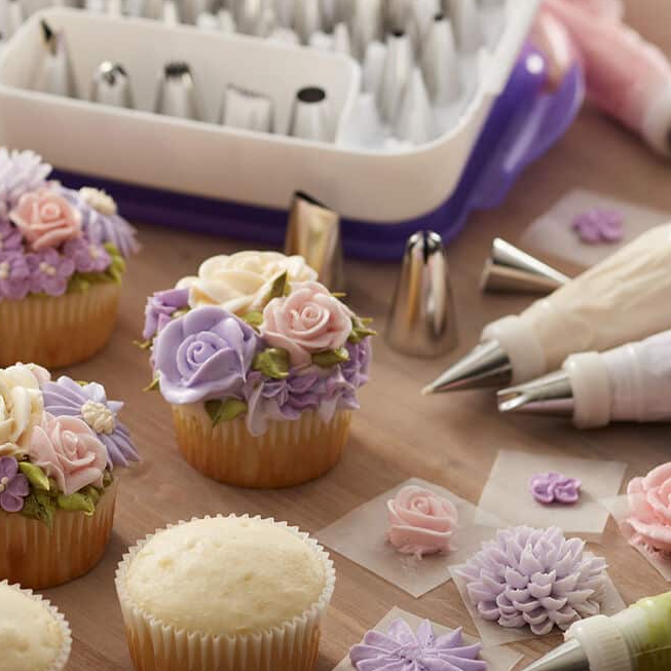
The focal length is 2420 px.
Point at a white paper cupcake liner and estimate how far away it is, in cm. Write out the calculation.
Position in the image: (224, 655)
Edges: (129, 653), (319, 644)
Apparent span = √((319 - 129)² + (653 - 644)²) = 190 px
Physical span ≈ 5.7 cm
Depth = focal length × physical span / apparent span = 2420 × 5.7 / 190 = 72.6 cm
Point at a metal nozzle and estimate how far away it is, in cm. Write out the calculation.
Position in the image: (518, 271)
Edges: (485, 264), (569, 281)
Apparent span = √((569 - 485)² + (281 - 264)²) = 86 px
Physical span ≈ 3.3 cm
Depth = focal length × physical span / apparent span = 2420 × 3.3 / 86 = 92.9 cm
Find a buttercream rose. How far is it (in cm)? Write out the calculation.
Position in the image: (243, 280)
Edges: (178, 287), (310, 267)
Apparent span = √((310 - 178)² + (287 - 267)²) = 134 px
Physical span ≈ 4.6 cm
Depth = focal length × physical span / apparent span = 2420 × 4.6 / 134 = 83.1 cm
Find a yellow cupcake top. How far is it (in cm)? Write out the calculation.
Position in the image: (225, 575)
Edges: (124, 580), (324, 573)
Apparent span = √((324 - 124)² + (580 - 573)²) = 200 px
Physical span ≈ 6.0 cm
Depth = focal length × physical span / apparent span = 2420 × 6.0 / 200 = 72.6 cm
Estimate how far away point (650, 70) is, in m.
1.052
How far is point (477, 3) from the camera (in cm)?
104.3
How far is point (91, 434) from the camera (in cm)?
77.6
